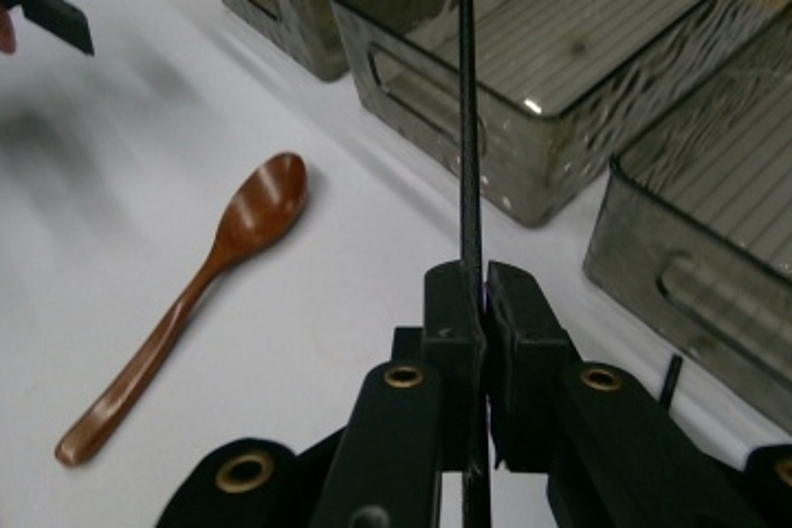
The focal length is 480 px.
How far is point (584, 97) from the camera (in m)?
0.19
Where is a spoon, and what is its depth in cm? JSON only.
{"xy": [267, 203], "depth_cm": 25.8}
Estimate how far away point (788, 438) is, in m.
0.18
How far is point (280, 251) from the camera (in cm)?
26.1
